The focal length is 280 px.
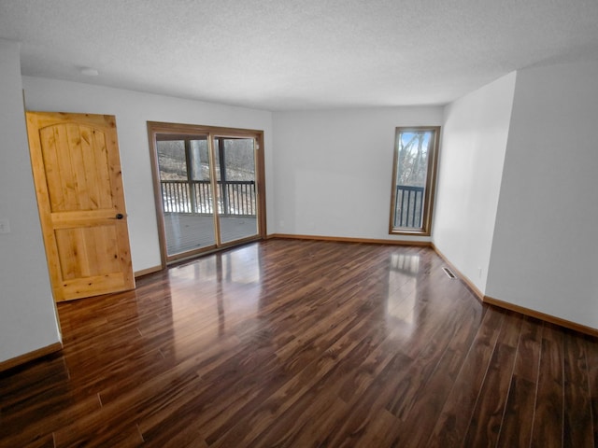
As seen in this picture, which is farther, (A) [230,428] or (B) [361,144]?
(B) [361,144]

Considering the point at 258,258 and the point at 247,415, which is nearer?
the point at 247,415

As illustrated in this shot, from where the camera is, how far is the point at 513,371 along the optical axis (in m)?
2.12

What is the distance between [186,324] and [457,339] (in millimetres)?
2496

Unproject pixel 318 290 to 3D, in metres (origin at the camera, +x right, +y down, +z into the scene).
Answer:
(0.23, 0.81, 3.43)

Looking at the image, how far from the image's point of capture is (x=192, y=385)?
199cm

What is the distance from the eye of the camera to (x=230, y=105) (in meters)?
4.71

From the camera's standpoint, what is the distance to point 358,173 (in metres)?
5.25

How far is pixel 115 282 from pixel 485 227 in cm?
435

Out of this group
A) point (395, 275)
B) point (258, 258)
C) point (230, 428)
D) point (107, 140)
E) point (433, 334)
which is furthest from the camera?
point (258, 258)

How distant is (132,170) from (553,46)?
14.5 feet

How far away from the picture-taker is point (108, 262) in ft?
10.9

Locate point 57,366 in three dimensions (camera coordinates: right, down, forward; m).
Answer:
(-1.88, 1.11, 2.20)

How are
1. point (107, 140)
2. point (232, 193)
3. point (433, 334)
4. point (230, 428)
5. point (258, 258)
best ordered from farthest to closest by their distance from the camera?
point (232, 193)
point (258, 258)
point (107, 140)
point (433, 334)
point (230, 428)

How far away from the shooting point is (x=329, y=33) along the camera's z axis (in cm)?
196

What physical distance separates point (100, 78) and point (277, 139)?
299 cm

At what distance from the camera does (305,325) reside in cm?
271

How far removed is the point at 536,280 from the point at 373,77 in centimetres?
266

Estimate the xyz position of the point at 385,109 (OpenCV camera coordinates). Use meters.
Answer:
(1.51, -2.00, 4.94)

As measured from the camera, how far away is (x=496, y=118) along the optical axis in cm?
302

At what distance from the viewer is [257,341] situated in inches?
97.2

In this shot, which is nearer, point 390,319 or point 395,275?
point 390,319

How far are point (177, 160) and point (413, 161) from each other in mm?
4769
